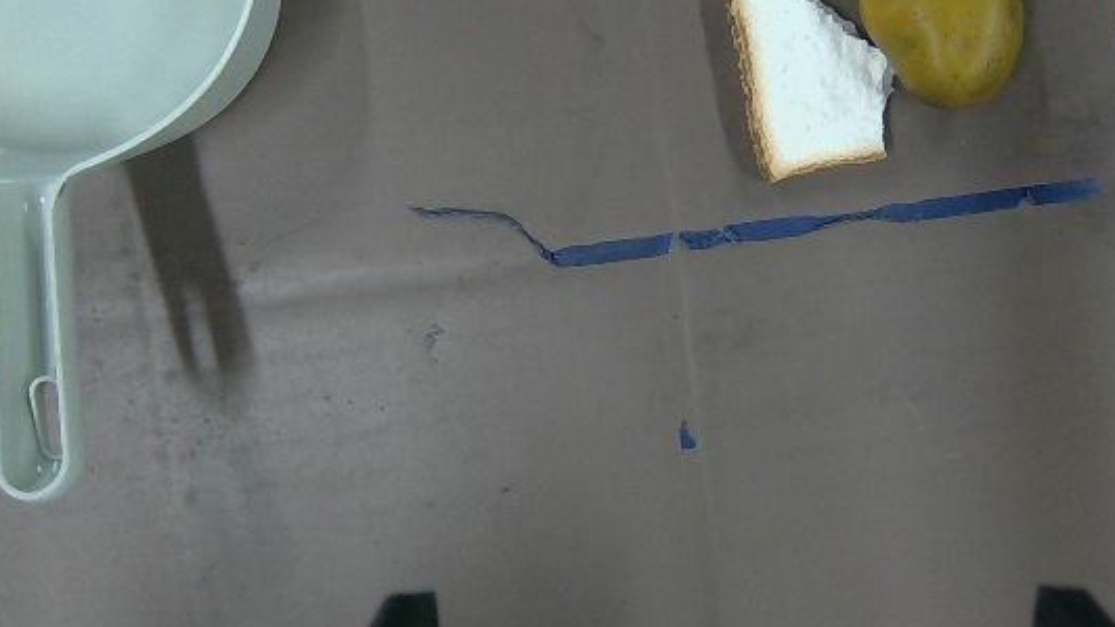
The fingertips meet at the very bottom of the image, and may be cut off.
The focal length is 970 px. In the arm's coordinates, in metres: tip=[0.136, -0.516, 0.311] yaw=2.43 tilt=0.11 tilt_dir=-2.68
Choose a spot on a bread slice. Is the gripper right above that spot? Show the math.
Bread slice: at (816, 82)
Spot straight below the gripper: (659, 376)
Offset right in the picture ~ 0.075 m
Offset up in the picture ~ 0.138 m
Picture right, in the arm's axes = (cos(yaw), sin(yaw)) = (cos(2.43), sin(2.43)) = (-0.757, 0.653)
Picture up, in the arm's axes = (-sin(yaw), cos(yaw)) = (-0.653, -0.757)
Move = offset right * picture right + offset up * picture up = 0.075 * (-0.757, 0.653) + 0.138 * (-0.653, -0.757) = (-0.147, -0.055) m
Goal = tip + move = (0.136, -0.516) + (-0.147, -0.055) = (-0.011, -0.571) m
Length of the move = sqrt((-0.147)**2 + (-0.055)**2) = 0.157 m
Lined up (within 0.02 m)? 0.157 >= 0.02, so no
